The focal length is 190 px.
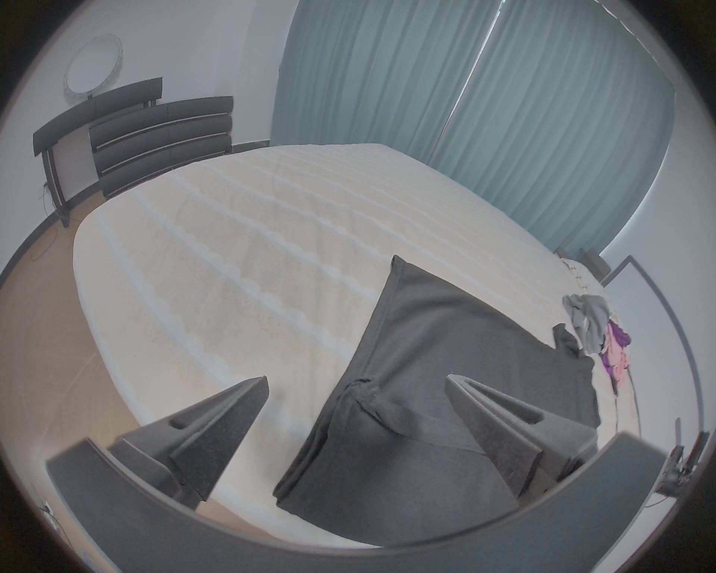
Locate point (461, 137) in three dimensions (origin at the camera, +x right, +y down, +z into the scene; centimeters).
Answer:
(75.0, -107.5, 108.1)

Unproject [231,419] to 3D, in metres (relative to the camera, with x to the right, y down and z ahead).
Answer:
(-0.049, 0.052, 0.058)

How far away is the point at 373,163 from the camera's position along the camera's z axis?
24.81 inches

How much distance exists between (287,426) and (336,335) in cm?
8.9

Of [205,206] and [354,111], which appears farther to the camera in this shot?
[354,111]

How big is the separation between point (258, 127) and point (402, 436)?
2499mm

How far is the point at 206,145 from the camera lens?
114.6 centimetres

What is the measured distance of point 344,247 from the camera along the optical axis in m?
0.261

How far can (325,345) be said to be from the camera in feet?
0.557

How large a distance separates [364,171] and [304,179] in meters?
0.238

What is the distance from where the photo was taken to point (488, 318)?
0.253 m

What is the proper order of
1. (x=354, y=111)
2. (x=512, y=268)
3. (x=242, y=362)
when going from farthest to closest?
1. (x=354, y=111)
2. (x=512, y=268)
3. (x=242, y=362)

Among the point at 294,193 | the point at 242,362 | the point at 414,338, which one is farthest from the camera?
the point at 294,193

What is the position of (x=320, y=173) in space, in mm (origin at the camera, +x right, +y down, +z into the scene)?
(-89, -268, 417)

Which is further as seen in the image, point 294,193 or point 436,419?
point 294,193

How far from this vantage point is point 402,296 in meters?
0.230

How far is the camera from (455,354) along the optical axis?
198mm

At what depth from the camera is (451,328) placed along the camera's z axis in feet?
0.721

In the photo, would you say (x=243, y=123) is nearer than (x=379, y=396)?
No

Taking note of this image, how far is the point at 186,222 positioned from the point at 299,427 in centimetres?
27.9

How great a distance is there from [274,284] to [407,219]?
30.0 cm

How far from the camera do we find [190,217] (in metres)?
0.209

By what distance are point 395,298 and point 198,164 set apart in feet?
1.609
